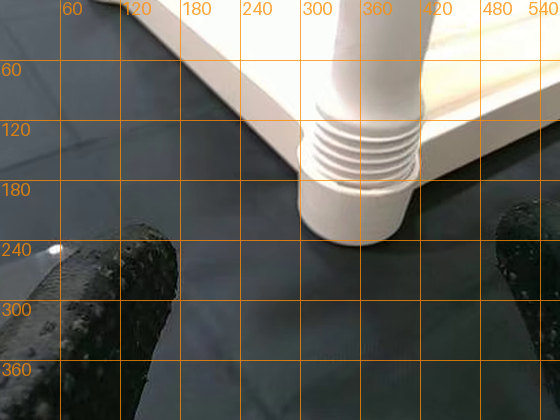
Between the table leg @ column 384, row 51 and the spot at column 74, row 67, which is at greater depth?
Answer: the spot at column 74, row 67
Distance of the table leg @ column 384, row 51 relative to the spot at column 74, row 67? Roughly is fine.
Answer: 0.23 m
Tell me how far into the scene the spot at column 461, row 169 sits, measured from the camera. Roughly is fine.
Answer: 0.26 m
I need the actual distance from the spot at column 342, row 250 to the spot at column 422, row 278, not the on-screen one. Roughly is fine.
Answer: 0.03 m
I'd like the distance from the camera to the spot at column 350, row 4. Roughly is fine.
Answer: 0.17 m
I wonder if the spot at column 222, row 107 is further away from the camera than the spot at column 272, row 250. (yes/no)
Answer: yes
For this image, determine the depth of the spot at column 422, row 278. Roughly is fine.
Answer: 0.21 m
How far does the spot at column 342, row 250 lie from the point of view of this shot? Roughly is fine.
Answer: 0.22 m
